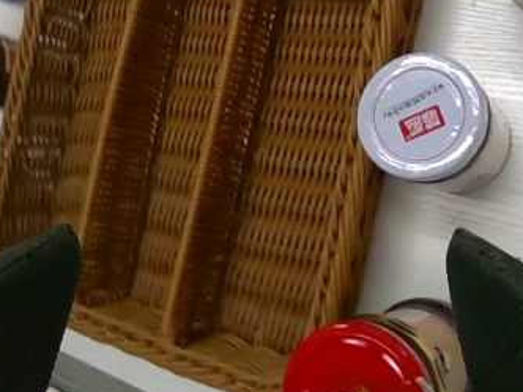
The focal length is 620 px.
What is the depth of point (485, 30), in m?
0.37
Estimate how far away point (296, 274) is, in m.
0.41
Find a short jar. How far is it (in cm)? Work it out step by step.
Position in the image: (430, 125)
Edges: (418, 181), (453, 60)
Size in the image = √((453 - 418)² + (181 - 60)²) = 126 px
True size ≈ 5.9 cm
Depth = focal length · true size / size in the image = 620 · 5.9 / 126 = 29.0 cm
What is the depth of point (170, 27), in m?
0.46
